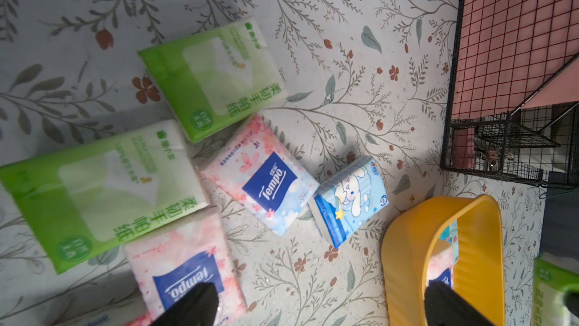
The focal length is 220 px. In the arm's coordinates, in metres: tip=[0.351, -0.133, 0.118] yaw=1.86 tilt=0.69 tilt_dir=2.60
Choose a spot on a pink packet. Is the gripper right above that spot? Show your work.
Pink packet: at (182, 256)
Spot straight below the gripper: (251, 230)
Gap right in the picture ~ -0.049 m
Gap up in the picture ~ 0.000 m
Picture right, in the arm's axes = (cos(yaw), sin(yaw)) = (cos(1.86), sin(1.86)) = (-0.285, 0.958)
Picture up, in the arm's axes = (-sin(yaw), cos(yaw)) = (-0.958, -0.285)
Move = gap right * picture right + gap up * picture up = -0.049 * (-0.285, 0.958) + 0.000 * (-0.958, -0.285) = (0.014, -0.047) m
New position = tip + move = (0.351, -0.133) + (0.014, -0.047) = (0.365, -0.180) m
Distance to move = sqrt(0.014**2 + (-0.047)**2) = 0.049 m
Lined up (within 0.02 m)? 0.049 >= 0.02, so no
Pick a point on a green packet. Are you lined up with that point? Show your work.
Green packet: at (100, 192)
Spot straight below the gripper: (251, 230)
Gap right in the picture ~ -0.084 m
Gap up in the picture ~ 0.038 m
Picture right, in the arm's axes = (cos(yaw), sin(yaw)) = (cos(1.86), sin(1.86)) = (-0.285, 0.958)
Picture up, in the arm's axes = (-sin(yaw), cos(yaw)) = (-0.958, -0.285)
Move = gap right * picture right + gap up * picture up = -0.084 * (-0.285, 0.958) + 0.038 * (-0.958, -0.285) = (-0.012, -0.091) m
New position = tip + move = (0.351, -0.133) + (-0.012, -0.091) = (0.339, -0.224) m
Distance to move = sqrt((-0.012)**2 + (-0.091)**2) = 0.092 m
Lined up (within 0.02 m)? 0.092 >= 0.02, so no
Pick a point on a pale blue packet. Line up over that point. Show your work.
Pale blue packet: at (349, 198)
Spot straight below the gripper: (251, 230)
Gap right in the picture ~ 0.080 m
Gap up in the picture ~ 0.022 m
Picture right, in the arm's axes = (cos(yaw), sin(yaw)) = (cos(1.86), sin(1.86)) = (-0.285, 0.958)
Picture up, in the arm's axes = (-sin(yaw), cos(yaw)) = (-0.958, -0.285)
Move = gap right * picture right + gap up * picture up = 0.080 * (-0.285, 0.958) + 0.022 * (-0.958, -0.285) = (-0.044, 0.070) m
New position = tip + move = (0.351, -0.133) + (-0.044, 0.070) = (0.307, -0.063) m
Distance to move = sqrt((-0.044)**2 + 0.070**2) = 0.083 m
Lined up before moving (within 0.02 m)? 0.083 >= 0.02, so no
